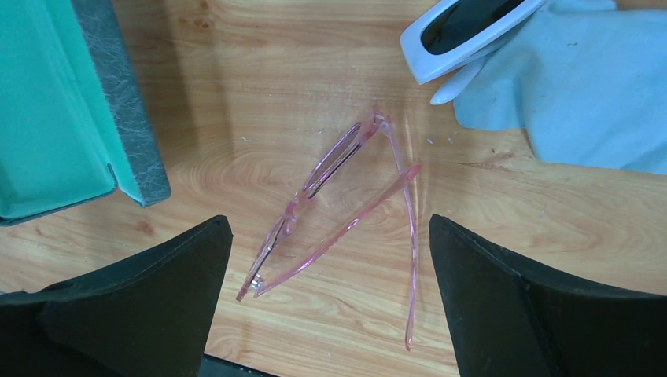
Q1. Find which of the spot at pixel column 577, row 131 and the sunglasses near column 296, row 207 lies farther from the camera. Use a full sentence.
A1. In terms of distance to the camera, between the spot at pixel column 577, row 131 and the sunglasses near column 296, row 207 the larger belongs to the sunglasses near column 296, row 207.

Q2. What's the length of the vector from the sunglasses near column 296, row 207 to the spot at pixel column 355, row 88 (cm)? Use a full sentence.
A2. The segment joining the sunglasses near column 296, row 207 and the spot at pixel column 355, row 88 has a length of 8.7 centimeters.

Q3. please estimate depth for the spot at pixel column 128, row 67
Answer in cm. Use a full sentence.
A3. The spot at pixel column 128, row 67 lies at roughly 16.8 centimeters from the camera.

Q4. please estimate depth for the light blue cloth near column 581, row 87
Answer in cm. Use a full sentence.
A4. By my estimate, the light blue cloth near column 581, row 87 is 14.9 centimeters from the camera.

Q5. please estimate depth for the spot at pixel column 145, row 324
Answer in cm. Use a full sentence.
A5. In this image, the depth of the spot at pixel column 145, row 324 is roughly 8.4 centimeters.

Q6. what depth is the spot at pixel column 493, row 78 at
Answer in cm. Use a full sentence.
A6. The depth of the spot at pixel column 493, row 78 is 16.0 centimeters.

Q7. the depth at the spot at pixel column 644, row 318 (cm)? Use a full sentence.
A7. The camera sees the spot at pixel column 644, row 318 at a depth of 4.8 centimeters.

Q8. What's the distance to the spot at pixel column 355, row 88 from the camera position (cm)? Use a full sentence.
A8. Seen from the camera, the spot at pixel column 355, row 88 lies at a depth of 19.5 centimeters.

